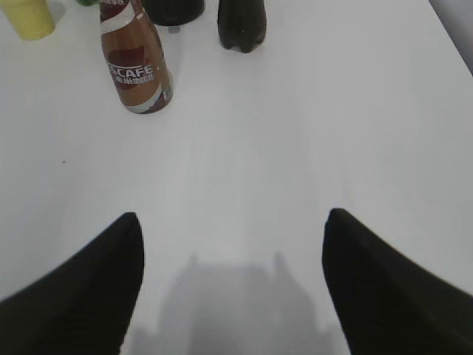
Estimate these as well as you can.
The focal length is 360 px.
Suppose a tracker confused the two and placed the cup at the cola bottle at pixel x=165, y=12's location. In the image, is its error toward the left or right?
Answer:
right
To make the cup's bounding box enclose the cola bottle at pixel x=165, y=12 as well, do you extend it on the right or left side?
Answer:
right
